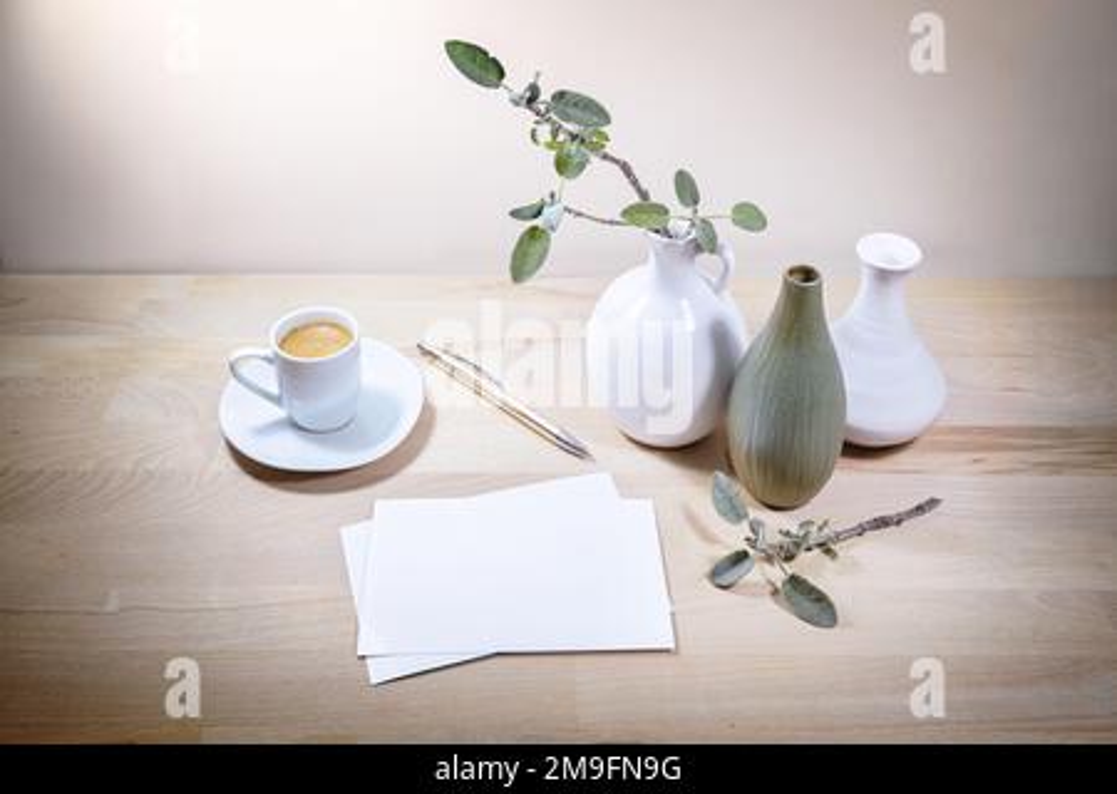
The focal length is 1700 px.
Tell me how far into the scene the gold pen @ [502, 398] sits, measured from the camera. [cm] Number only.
110.7

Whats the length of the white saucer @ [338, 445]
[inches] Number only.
4.9

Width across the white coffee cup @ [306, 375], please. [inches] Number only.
2.8

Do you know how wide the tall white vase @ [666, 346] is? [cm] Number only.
9.4

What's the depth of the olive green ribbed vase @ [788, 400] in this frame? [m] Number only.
0.973

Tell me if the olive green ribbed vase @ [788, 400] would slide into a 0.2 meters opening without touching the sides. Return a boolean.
true

